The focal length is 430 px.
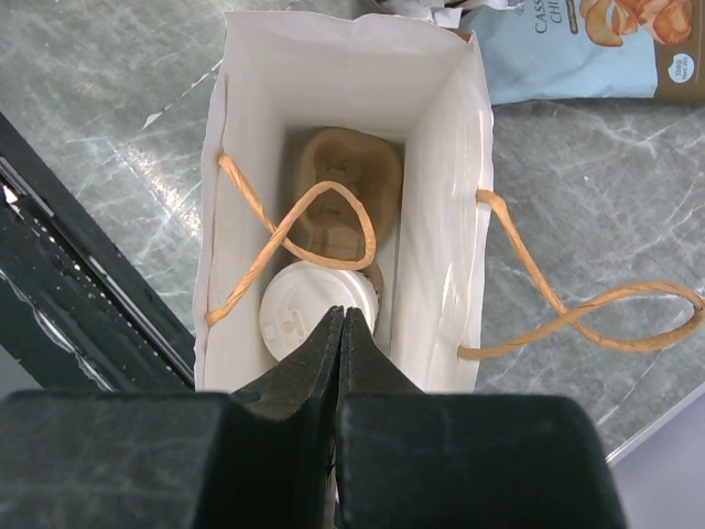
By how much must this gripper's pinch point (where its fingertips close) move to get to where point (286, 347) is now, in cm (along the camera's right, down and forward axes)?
(-5.0, 4.6, 17.5)

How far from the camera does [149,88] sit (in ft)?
1.446

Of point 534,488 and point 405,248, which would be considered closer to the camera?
point 534,488

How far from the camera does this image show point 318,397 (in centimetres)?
7.5

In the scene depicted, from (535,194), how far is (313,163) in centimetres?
24.1

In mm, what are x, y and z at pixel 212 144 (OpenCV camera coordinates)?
(-66, -52, 192)

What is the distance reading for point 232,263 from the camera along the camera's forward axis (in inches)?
8.72

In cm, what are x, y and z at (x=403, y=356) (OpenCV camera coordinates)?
(3.6, 7.8, 36.0)

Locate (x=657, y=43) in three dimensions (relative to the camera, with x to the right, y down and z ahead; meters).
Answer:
(0.284, -0.209, 0.410)

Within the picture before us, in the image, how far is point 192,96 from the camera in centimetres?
44.2

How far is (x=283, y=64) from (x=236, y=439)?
22.6cm

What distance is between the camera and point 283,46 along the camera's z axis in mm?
204

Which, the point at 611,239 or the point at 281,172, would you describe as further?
the point at 611,239

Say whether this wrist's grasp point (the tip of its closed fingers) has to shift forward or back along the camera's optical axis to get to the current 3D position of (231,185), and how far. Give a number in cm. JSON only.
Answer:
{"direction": "forward", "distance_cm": 6.0}

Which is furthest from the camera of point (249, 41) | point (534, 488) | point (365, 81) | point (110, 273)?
point (110, 273)

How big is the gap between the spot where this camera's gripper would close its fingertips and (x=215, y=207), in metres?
0.089

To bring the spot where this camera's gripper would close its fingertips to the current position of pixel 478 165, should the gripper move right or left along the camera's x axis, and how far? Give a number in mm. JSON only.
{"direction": "right", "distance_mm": 60}

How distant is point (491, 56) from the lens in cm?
42.1

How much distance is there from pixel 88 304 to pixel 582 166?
54.4 cm

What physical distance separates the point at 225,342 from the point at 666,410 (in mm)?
504

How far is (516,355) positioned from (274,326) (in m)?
0.282

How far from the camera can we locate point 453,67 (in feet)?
0.716

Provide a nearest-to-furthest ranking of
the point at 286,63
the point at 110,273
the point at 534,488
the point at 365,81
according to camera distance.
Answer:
the point at 534,488
the point at 286,63
the point at 365,81
the point at 110,273

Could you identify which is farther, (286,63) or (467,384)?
(286,63)

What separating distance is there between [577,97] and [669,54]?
9.4 centimetres

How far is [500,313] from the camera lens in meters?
0.469

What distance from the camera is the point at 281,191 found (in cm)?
38.8
